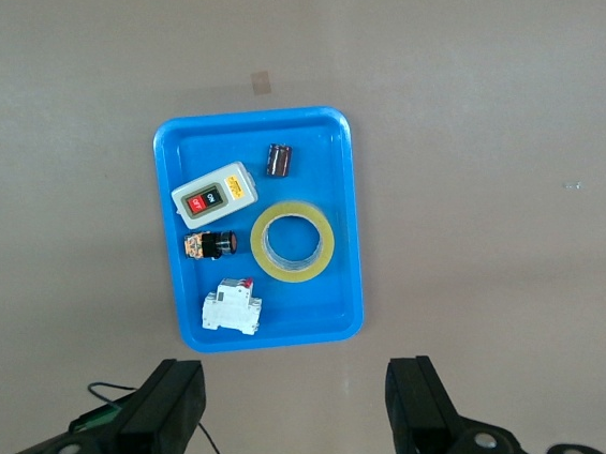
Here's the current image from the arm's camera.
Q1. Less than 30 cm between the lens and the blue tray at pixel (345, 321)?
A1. No

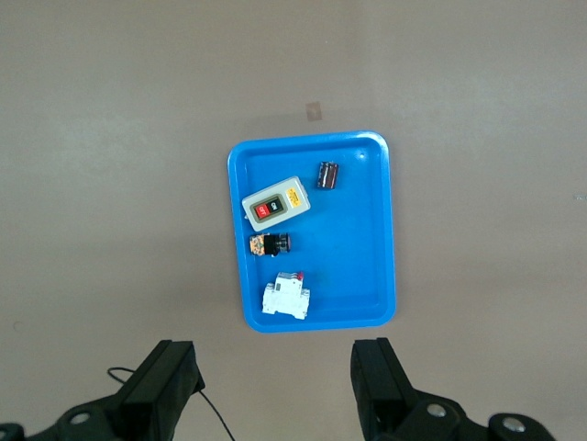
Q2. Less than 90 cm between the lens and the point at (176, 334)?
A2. Yes

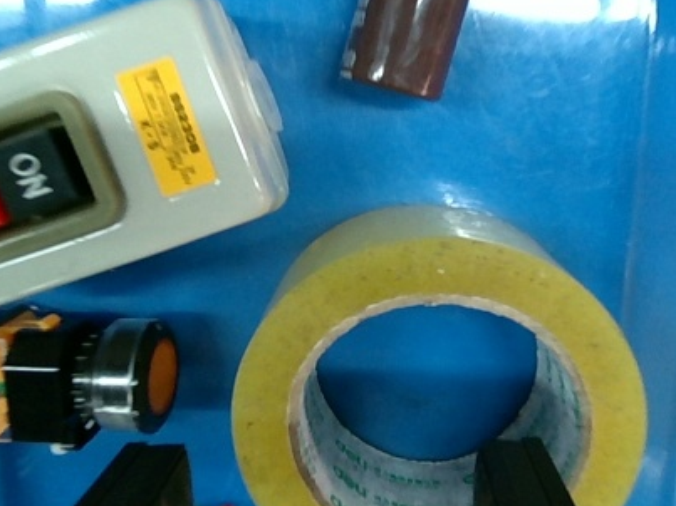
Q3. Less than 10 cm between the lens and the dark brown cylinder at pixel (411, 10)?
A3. No

